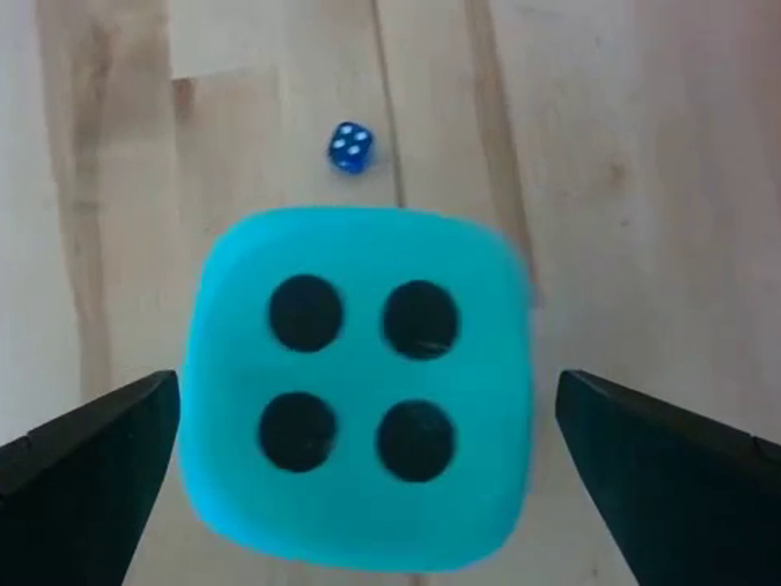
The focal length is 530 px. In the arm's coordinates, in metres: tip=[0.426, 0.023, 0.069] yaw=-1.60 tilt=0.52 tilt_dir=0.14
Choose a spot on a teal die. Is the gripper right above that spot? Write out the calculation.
Teal die: at (358, 391)
Where the gripper would land: (372, 389)
Gap right in the picture ≈ -0.003 m
Gap up in the picture ≈ -0.001 m
Picture right, in the arm's axes = (cos(yaw), sin(yaw)) = (cos(-1.60), sin(-1.60)) = (-0.029, -1.000)
Picture up, in the arm's axes = (-sin(yaw), cos(yaw)) = (1.000, -0.029)
Move = gap right × picture right + gap up × picture up = -0.003 × (-0.029, -1.000) + (-0.001) × (1.000, -0.029) = (-0.001, 0.003) m
New position = tip + move = (0.426, 0.023) + (-0.001, 0.003) = (0.425, 0.026) m
Distance to move = √((-0.001)² + 0.003²) = 0.003 m
Lined up (within 0.02 m)? 0.003 < 0.02, so yes
